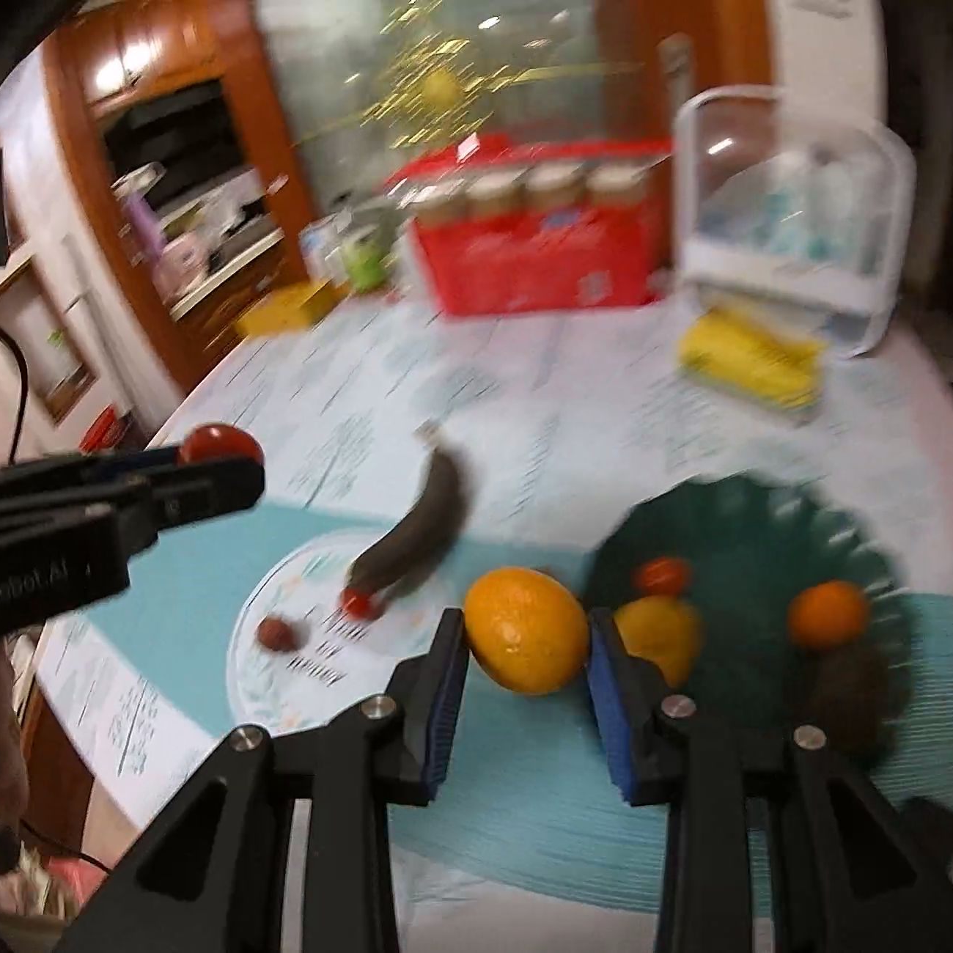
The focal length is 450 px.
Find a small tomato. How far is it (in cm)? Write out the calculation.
Position in the image: (663, 576)
Opposite edges: (633, 576), (690, 576)
Size in the image = 690 - 633 = 57 px
Real size ≈ 3.6 cm
Distance from the camera = focal length × real size / size in the image = 450 × 3.6 / 57 = 28.4 cm
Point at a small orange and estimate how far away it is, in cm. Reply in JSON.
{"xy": [826, 613], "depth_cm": 21.7}
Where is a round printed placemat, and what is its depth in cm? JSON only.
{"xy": [269, 690], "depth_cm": 27.7}
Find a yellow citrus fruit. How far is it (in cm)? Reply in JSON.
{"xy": [660, 632], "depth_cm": 21.8}
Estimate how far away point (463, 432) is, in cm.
41.3
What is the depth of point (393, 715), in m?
0.08
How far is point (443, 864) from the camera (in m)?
0.20
